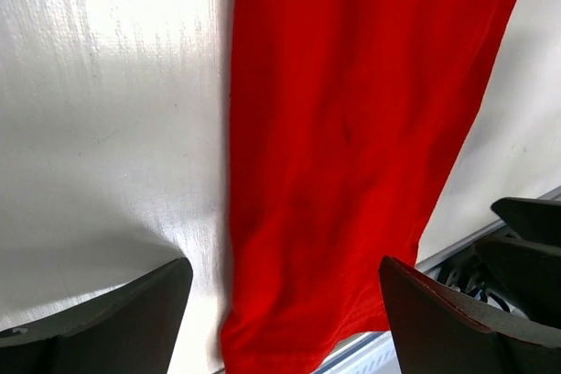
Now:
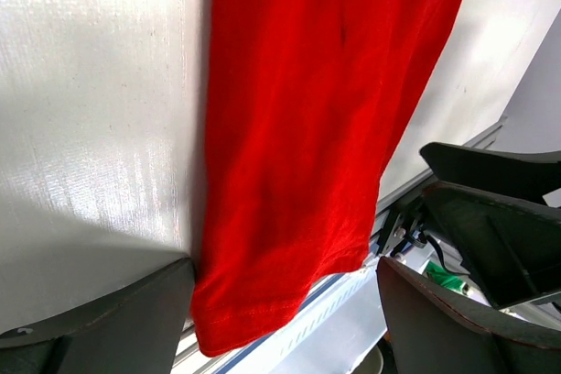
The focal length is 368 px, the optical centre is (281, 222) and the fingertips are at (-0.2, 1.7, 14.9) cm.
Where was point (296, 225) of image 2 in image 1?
[314, 288]
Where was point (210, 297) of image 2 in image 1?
[237, 342]
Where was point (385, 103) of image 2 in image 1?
[405, 179]
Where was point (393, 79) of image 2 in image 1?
[411, 158]
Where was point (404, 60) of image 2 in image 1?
[420, 141]
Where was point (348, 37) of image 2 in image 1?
[352, 136]
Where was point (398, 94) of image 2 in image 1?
[421, 172]
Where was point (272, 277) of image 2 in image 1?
[292, 330]
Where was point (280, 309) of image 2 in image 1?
[300, 360]
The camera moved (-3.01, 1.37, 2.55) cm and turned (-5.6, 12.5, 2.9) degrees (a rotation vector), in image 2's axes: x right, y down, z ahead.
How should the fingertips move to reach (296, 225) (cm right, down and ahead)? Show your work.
Match in image 1: (314, 288)
Lens distortion: small
With the camera's turn undone = (314, 288) rotated by (5.6, -12.5, -2.9) degrees = (236, 252)
Parallax in x = 236 - 296 = -60 px
Pixels from centre = 236 - 281 = -45 px
Depth = (focal length * move right - pixels from centre * move ahead) / parallax = (368 * (-3.01) - (-45) * 2.55) / (-60) = (-1107.68 - (-114.75)) / (-60) = -992.93 / (-60) = 16.5 cm
Right of the camera = (x - centre x) * depth / focal length = (296 - 281) * 16.5 / 368 = 0.7 cm
Down from the camera = (y - centre y) * depth / focal length = (225 - 222) * 16.5 / 368 = 0.1 cm
From the fingertips = (right, down, depth) - fingertips = (0.7, 0.1, 16.5) - (-0.2, 1.7, 14.9) = (0.9, -1.6, 1.6) cm
Would the fingertips close on that exact spot? no
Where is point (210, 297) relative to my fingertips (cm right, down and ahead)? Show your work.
Match in image 1: (237, 342)
Lens distortion: small
With the camera's turn undone = (237, 342) rotated by (5.6, -12.5, -2.9) degrees = (160, 312)
Parallax in x = 160 - 210 = -50 px
Pixels from centre = 160 - 281 = -121 px
Depth = (focal length * move right - pixels from centre * move ahead) / parallax = (368 * (-3.01) - (-121) * 2.55) / (-50) = (-1107.68 - (-308.55)) / (-50) = -799.13 / (-50) = 16.0 cm
Right of the camera = (x - centre x) * depth / focal length = (210 - 281) * 16.0 / 368 = -3.1 cm
Down from the camera = (y - centre y) * depth / focal length = (297 - 222) * 16.0 / 368 = 3.3 cm
From the fingertips = (right, down, depth) - fingertips = (-3.1, 3.3, 16.0) - (-0.2, 1.7, 14.9) = (-2.9, 1.6, 1.1) cm
Would the fingertips close on that exact spot? maybe
